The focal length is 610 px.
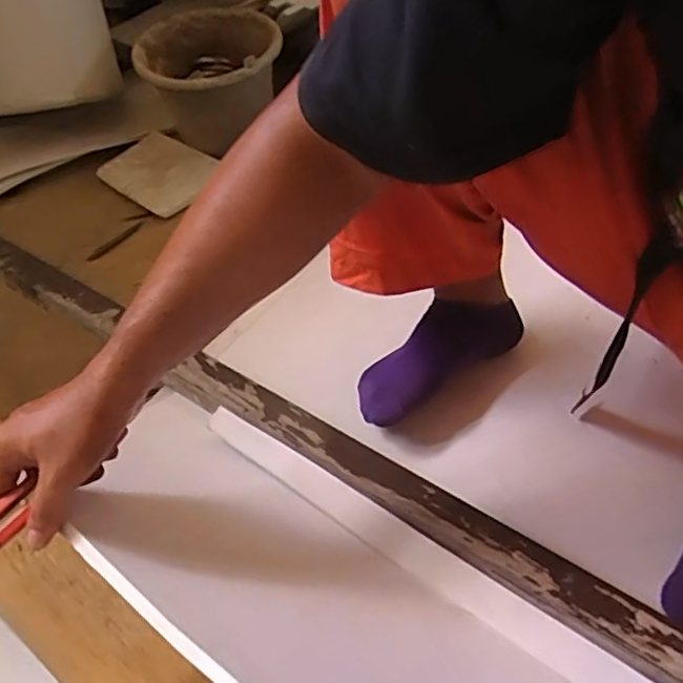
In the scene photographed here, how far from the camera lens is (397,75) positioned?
0.310 metres

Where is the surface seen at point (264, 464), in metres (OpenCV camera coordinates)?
(-0.081, 0.129, 0.635)

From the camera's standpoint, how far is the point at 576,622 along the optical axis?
511mm

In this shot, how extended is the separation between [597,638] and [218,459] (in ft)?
1.260

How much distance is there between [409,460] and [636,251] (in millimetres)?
308

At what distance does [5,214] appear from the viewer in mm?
1082

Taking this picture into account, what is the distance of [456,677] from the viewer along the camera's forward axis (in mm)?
487

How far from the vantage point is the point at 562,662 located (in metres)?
0.502

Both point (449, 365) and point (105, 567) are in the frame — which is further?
point (449, 365)

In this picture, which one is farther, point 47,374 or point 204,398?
point 47,374

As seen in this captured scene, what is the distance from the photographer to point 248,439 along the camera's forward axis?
0.644m

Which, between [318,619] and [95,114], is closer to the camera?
[318,619]

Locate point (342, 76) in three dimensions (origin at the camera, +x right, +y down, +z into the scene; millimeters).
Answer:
(0, -148, 340)

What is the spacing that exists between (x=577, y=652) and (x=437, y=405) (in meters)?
0.278

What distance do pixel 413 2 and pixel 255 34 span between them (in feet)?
3.310

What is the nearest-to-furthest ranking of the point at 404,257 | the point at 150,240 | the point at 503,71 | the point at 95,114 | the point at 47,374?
the point at 503,71
the point at 404,257
the point at 47,374
the point at 150,240
the point at 95,114

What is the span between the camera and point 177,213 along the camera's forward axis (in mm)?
1083

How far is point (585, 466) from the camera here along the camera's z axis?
0.635 meters

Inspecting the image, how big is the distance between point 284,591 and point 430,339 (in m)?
0.314

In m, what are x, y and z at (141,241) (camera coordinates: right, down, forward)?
(-0.346, -0.173, 1.052)

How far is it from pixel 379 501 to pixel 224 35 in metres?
0.948

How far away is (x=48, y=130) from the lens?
1.156m

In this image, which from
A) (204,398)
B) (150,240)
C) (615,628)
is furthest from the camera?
(150,240)
